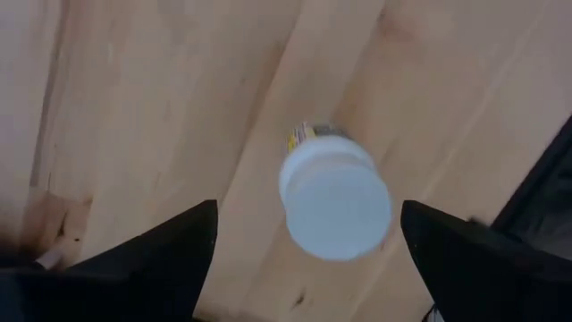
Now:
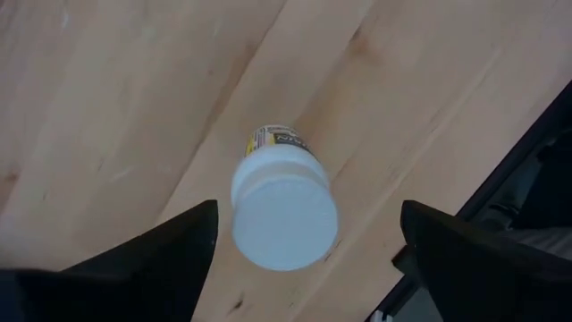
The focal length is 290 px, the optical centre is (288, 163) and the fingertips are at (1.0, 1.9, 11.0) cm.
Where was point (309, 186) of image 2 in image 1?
[357, 172]
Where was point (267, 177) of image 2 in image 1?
[311, 170]
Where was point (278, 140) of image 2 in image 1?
[318, 133]
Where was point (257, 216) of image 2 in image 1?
[310, 208]
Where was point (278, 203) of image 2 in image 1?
[327, 193]
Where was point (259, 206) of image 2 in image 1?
[310, 198]
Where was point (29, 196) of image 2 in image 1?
[102, 217]
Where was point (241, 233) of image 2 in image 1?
[295, 228]
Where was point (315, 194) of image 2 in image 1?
[363, 179]
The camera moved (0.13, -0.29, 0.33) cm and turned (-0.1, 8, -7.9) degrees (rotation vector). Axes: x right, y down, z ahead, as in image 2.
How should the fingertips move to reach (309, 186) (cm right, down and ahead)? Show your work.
Match in image 1: (357, 172)
Lens distortion: small
Without the rotation = (357, 172) rotated by (0.1, -8, 7.9) degrees = (314, 178)
Parallax in y = 178 − 186 = -8 px, too small to triangulate
Estimated depth ≈ 11.5 cm
Right of the camera = (x − centre x) × depth ÷ focal length = (309 − 288) × 11.5 ÷ 290 = 0.8 cm
Down from the camera = (y − centre y) × depth ÷ focal length = (186 − 163) × 11.5 ÷ 290 = 0.9 cm
Offset = (right, down, depth) − fingertips = (0.8, 0.9, 11.5) − (1.0, 1.9, 11.0) = (-0.2, -1.0, 0.5) cm
If I closed now, would that point be between the fingertips? maybe
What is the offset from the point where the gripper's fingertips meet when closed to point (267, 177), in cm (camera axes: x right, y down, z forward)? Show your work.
Match in image 1: (311, 170)
Lens distortion: small
Without the rotation = (311, 170) rotated by (0.1, -8, 7.9) degrees = (269, 170)
Parallax in y = 170 − 177 = -7 px, too small to triangulate
Estimated depth ≈ 11.6 cm
Right of the camera = (x − centre x) × depth ÷ focal length = (267 − 288) × 11.6 ÷ 290 = -0.8 cm
Down from the camera = (y − centre y) × depth ÷ focal length = (177 − 163) × 11.6 ÷ 290 = 0.6 cm
Offset = (right, down, depth) − fingertips = (-0.8, 0.6, 11.6) − (1.0, 1.9, 11.0) = (-1.8, -1.3, 0.6) cm
If I closed now, would that point be between the fingertips? maybe
